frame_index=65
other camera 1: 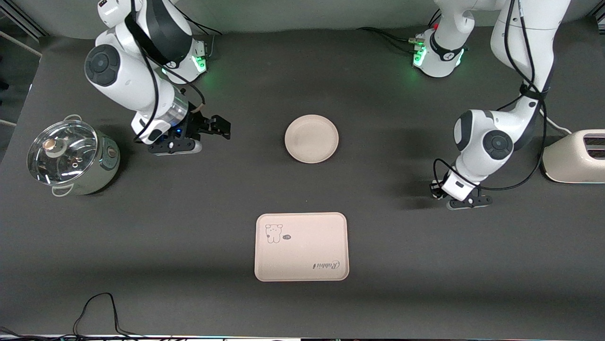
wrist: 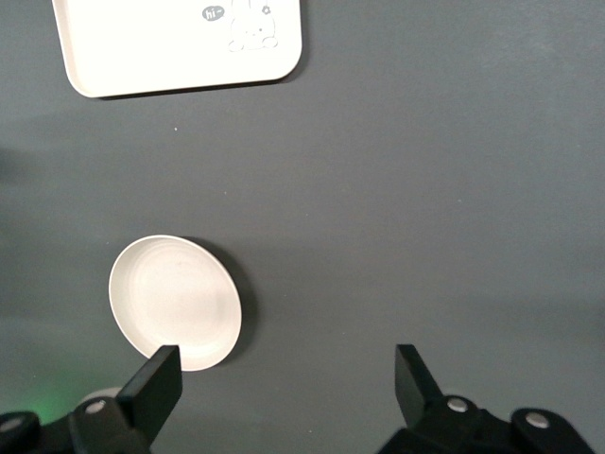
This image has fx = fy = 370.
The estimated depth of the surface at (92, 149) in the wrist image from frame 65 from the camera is 492 millimeters.
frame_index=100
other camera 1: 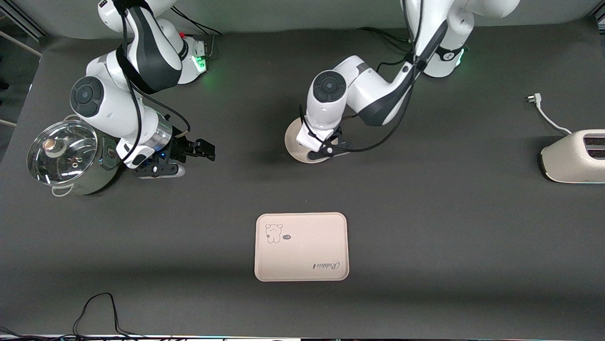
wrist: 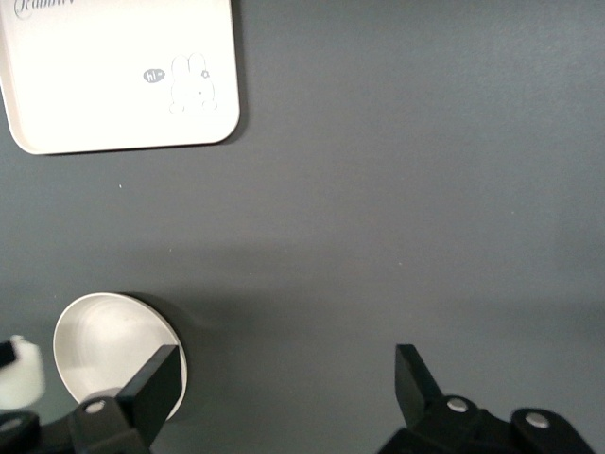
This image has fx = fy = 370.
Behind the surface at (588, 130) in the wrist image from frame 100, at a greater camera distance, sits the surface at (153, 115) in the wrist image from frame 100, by 81 millimeters.
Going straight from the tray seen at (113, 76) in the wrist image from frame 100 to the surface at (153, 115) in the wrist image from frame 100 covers 67 millimeters.
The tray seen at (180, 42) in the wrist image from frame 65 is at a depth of 430 millimeters.
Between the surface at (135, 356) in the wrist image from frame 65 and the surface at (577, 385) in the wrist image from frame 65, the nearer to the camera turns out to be the surface at (577, 385) in the wrist image from frame 65.
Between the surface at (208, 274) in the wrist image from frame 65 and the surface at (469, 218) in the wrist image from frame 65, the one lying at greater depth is the surface at (208, 274) in the wrist image from frame 65.
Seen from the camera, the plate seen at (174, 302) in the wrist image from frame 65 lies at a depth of 516 millimeters.
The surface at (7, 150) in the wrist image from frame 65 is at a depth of 520 millimeters.
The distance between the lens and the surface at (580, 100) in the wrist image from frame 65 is 361 millimeters.
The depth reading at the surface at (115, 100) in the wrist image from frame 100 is 432 millimeters.
